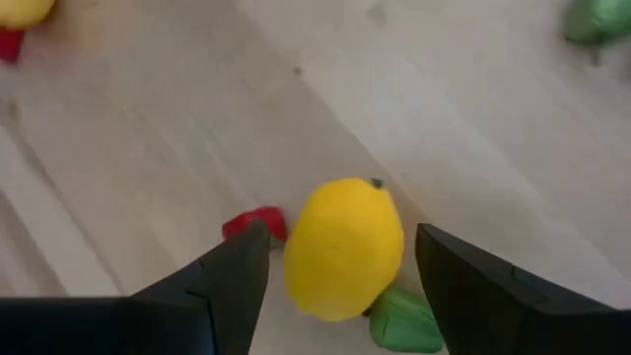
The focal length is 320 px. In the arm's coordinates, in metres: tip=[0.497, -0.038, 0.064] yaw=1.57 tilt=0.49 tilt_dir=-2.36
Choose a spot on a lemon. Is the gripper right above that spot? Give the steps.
Lemon: at (343, 246)
Where the gripper would land: (361, 224)
Gap right in the picture: about -0.007 m
Gap up in the picture: about -0.008 m
Picture right, in the arm's axes = (cos(yaw), sin(yaw)) = (cos(1.57), sin(1.57)) = (0.001, 1.000)
Picture up, in the arm's axes = (-sin(yaw), cos(yaw)) = (-1.000, 0.001)
Move = gap right * picture right + gap up * picture up = -0.007 * (0.001, 1.000) + (-0.008) * (-1.000, 0.001) = (0.008, -0.007) m
Goal = tip + move = (0.497, -0.038) + (0.008, -0.007) = (0.505, -0.045) m
Length of the move = sqrt(0.008^2 + (-0.007)^2) = 0.011 m
Lined up (within 0.02 m)? 0.011 < 0.02, so yes
